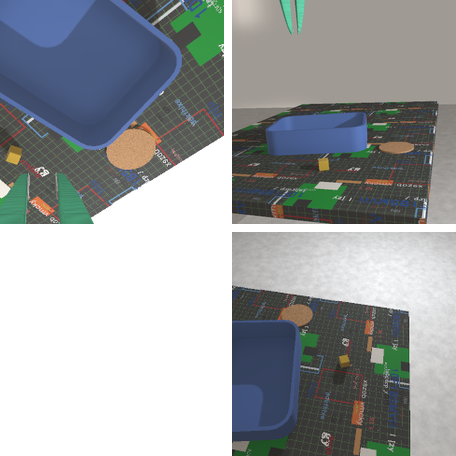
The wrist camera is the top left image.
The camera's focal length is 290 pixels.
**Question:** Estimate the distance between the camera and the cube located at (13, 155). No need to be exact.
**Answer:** Approx. 509 mm.

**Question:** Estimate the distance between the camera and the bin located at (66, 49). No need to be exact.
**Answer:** Approx. 457 mm.

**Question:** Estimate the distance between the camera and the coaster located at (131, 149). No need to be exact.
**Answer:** Approx. 579 mm.

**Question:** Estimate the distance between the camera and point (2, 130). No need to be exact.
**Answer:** Approx. 505 mm.

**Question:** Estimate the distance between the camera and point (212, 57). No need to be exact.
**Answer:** Approx. 525 mm.

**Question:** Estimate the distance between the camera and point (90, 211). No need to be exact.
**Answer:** Approx. 641 mm.

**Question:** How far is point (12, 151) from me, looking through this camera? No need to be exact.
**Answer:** Approx. 509 mm.

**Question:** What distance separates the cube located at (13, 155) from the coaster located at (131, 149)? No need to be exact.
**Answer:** Approx. 221 mm.

